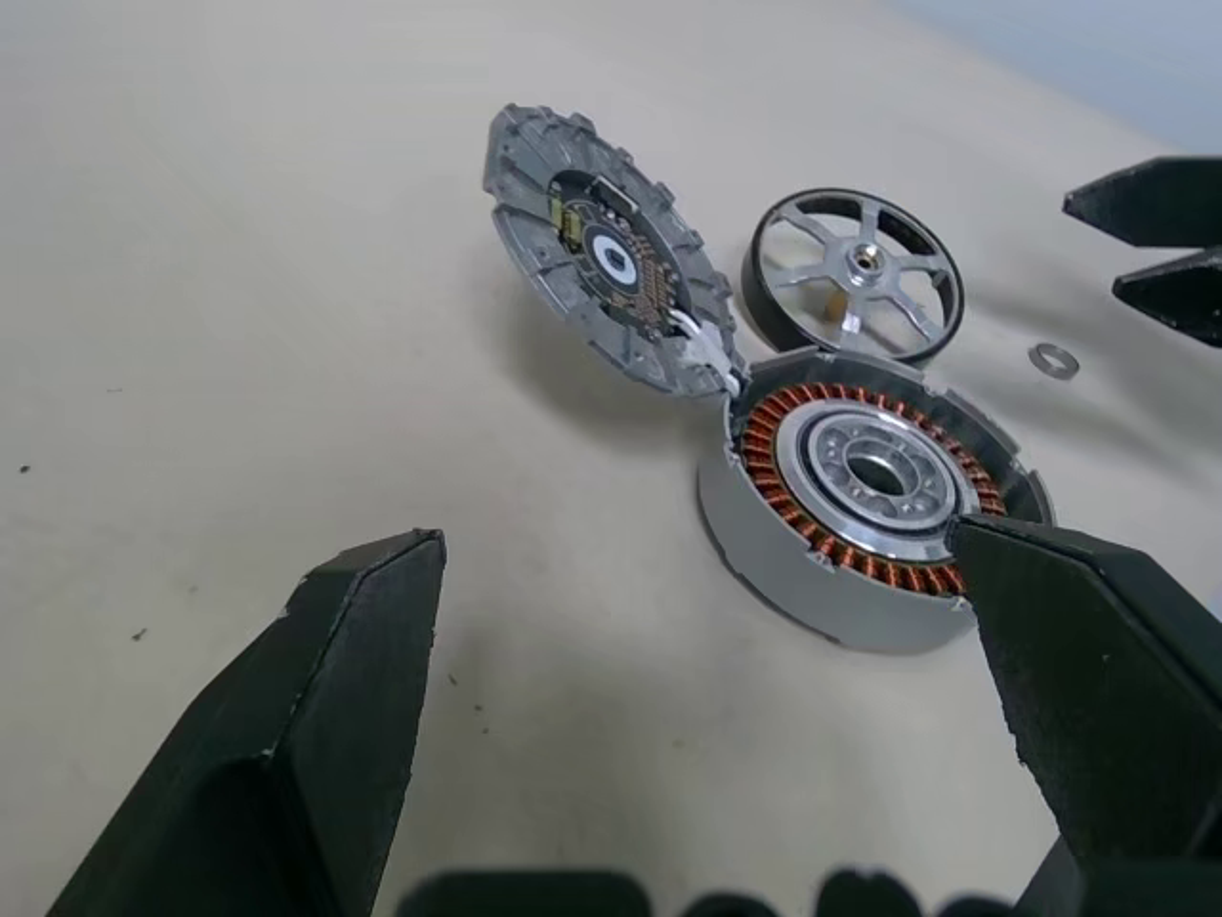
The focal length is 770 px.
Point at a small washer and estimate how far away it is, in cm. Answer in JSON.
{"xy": [1051, 356], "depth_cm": 27.1}
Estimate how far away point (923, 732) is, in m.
0.16
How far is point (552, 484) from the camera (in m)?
0.18
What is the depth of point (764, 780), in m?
0.15
